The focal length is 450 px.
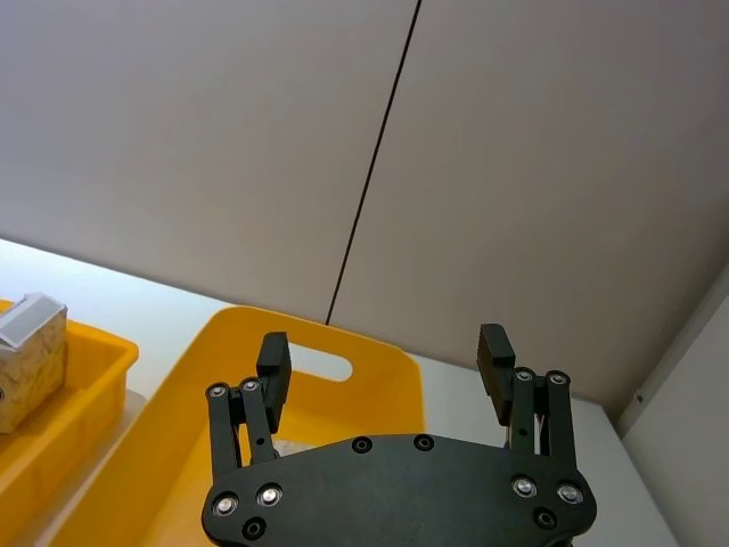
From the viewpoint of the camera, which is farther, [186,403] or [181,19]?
[181,19]

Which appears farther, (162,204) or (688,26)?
(162,204)

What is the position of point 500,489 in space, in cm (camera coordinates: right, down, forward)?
(3.2, 5.2, 10.7)

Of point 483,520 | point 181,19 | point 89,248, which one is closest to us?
point 483,520

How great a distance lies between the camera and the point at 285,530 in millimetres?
100

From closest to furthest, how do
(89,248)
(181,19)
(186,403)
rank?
(186,403) → (181,19) → (89,248)

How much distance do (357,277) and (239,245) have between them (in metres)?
0.16

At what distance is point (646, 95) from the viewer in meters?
0.45

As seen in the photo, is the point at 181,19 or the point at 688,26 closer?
the point at 688,26

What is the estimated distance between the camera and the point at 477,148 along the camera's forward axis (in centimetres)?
50.0

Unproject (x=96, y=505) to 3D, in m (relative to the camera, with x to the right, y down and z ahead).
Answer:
(-0.157, 0.135, 0.258)

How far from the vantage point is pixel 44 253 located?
60.0cm

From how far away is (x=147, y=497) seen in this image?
1.106 ft

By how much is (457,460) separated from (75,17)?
1.937 feet

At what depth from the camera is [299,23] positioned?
45.4 centimetres

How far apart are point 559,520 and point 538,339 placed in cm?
56.6

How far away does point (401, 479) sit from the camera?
0.360 feet

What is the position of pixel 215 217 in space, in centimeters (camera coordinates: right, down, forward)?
(-19.6, -7.2, 58.1)

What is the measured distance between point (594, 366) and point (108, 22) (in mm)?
747

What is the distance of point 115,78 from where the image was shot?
0.50 meters

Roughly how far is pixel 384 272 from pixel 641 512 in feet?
1.40

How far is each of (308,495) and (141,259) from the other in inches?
23.68

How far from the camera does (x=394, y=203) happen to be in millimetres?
546
